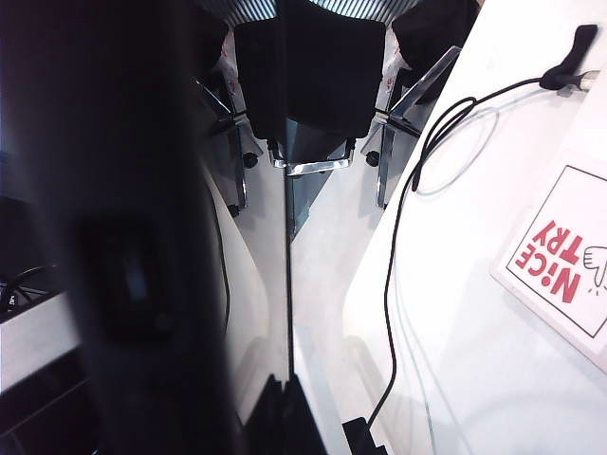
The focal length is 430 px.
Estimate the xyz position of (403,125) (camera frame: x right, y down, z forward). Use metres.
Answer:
(0.368, -0.392, 1.683)

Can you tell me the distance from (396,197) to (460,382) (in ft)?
0.722

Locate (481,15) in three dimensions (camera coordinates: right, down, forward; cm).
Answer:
(17.3, -21.2, 43.6)

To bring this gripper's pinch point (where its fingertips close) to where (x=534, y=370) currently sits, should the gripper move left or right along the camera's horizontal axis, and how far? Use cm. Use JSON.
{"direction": "right", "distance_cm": 15.4}

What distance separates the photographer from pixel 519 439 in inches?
10.85

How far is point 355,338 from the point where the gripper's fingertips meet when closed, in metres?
0.421

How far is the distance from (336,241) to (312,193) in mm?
617

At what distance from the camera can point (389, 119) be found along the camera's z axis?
1698 millimetres

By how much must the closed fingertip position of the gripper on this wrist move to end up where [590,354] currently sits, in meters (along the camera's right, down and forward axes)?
(0.157, 0.031, 0.132)

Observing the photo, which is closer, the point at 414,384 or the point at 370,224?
the point at 414,384

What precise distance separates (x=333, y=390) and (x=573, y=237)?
1.134 feet

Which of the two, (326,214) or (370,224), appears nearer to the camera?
(370,224)

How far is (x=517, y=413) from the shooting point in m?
0.282

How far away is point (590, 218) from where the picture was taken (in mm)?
248

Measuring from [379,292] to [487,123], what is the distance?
0.203 meters

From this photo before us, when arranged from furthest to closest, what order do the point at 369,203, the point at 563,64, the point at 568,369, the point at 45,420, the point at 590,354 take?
the point at 369,203
the point at 563,64
the point at 568,369
the point at 590,354
the point at 45,420

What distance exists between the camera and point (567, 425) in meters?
0.249

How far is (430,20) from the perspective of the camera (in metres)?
1.616

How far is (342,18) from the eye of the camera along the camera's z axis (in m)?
1.517

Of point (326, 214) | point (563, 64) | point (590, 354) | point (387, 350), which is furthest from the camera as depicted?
point (326, 214)

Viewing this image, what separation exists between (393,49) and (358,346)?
1660mm

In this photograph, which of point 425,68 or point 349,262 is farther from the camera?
point 349,262

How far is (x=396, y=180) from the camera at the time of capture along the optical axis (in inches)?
69.62

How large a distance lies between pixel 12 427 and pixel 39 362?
2.3cm

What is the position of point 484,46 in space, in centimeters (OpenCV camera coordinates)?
(16.8, -17.2, 41.5)

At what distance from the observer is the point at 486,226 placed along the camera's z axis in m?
0.352

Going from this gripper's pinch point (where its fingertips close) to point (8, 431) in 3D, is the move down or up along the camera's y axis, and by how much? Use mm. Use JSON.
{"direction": "down", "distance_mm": 27}
